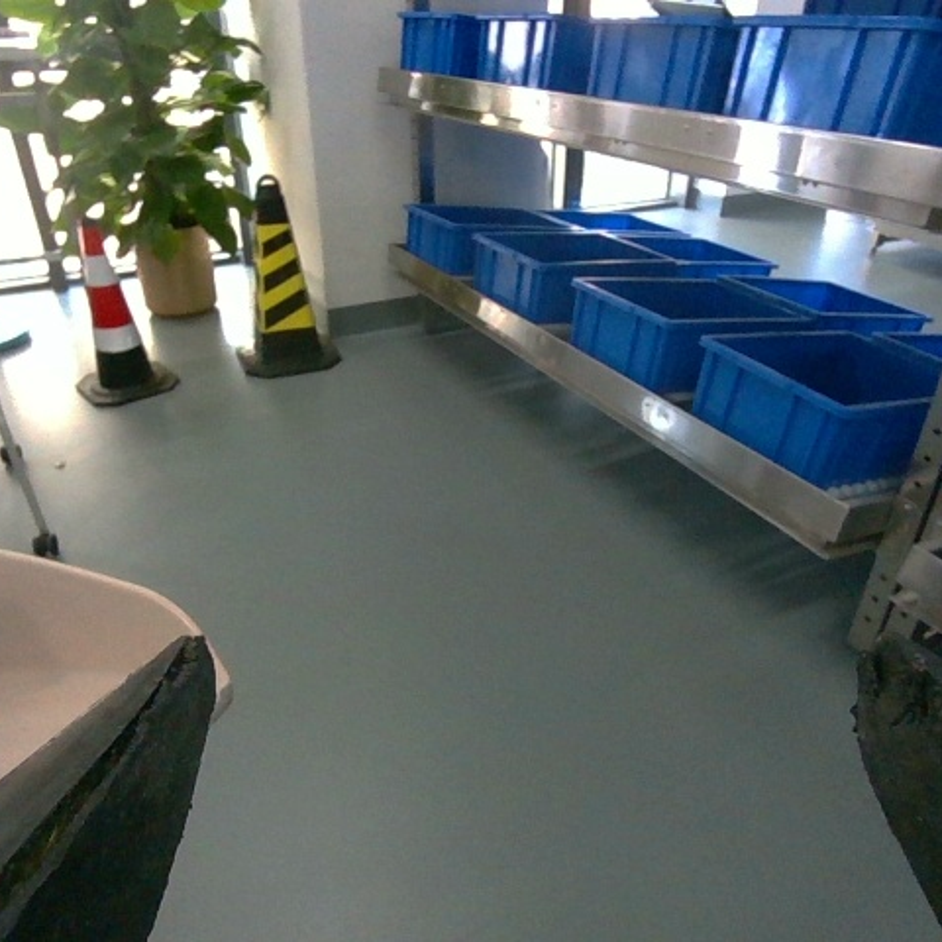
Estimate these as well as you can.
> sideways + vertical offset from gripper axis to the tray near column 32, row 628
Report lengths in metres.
left: 0.159 meters; down: 0.110 meters
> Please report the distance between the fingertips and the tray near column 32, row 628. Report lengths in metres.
approx. 0.235 meters
